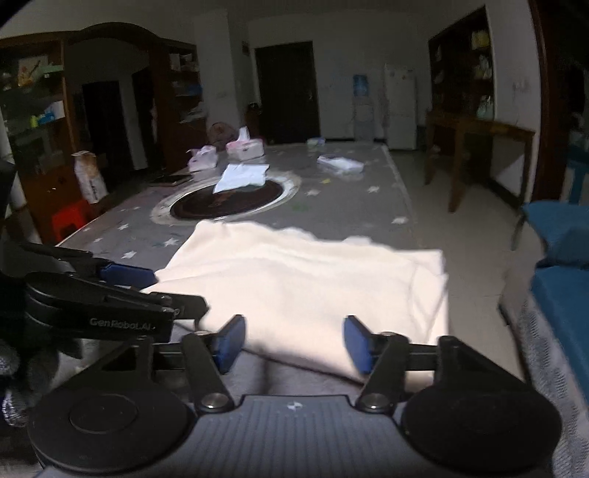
As far as I can tell, the spot at (x=351, y=27) is 3.39 m from the camera.
From the camera's viewpoint, the closer of the spot at (x=377, y=105) and the spot at (x=479, y=86) is the spot at (x=479, y=86).
From the viewpoint, the spot at (x=301, y=163) is farther than the spot at (x=354, y=345) by approximately 0.61 m.
From the lens, the spot at (x=475, y=73) is about 2.19 m away.
